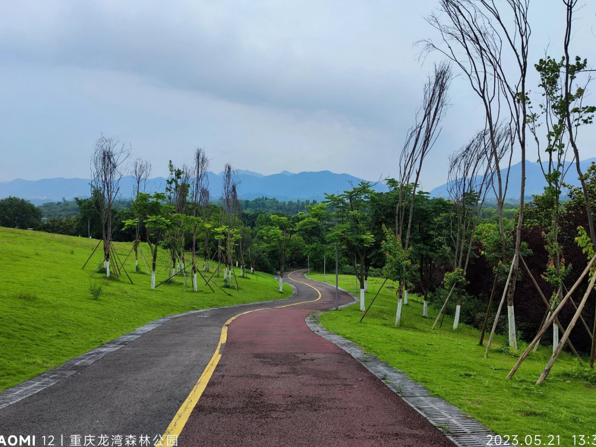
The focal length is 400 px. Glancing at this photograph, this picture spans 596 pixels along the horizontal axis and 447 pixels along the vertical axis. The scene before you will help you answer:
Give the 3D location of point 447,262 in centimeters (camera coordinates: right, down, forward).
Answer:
(1186, 309, 3239)

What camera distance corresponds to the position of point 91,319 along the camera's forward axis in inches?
578

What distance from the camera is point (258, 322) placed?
684 inches

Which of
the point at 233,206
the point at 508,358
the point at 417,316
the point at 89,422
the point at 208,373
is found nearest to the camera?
the point at 89,422

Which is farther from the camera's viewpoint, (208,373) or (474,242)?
(474,242)

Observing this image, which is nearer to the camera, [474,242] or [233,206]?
[474,242]

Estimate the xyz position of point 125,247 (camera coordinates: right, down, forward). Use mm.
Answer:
(-24123, 3348, 56578)

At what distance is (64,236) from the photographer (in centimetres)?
5716

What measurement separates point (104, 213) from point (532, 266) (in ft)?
97.8

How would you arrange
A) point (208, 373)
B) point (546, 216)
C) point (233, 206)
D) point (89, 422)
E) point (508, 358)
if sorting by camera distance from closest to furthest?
1. point (89, 422)
2. point (208, 373)
3. point (508, 358)
4. point (546, 216)
5. point (233, 206)

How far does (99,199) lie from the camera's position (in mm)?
33919

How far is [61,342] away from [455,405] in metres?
10.0

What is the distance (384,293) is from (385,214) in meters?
22.6

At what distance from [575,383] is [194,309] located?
753 inches

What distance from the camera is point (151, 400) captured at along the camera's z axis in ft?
19.9

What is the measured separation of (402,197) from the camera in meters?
28.1

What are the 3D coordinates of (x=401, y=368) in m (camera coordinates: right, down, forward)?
(2.26, 3.16, 8.94)

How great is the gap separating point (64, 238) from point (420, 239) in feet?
153

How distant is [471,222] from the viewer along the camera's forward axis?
98.0 feet

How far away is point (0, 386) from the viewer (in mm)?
6885

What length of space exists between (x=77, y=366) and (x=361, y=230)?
849 inches

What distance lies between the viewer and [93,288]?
19.6m

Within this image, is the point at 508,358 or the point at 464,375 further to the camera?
the point at 508,358
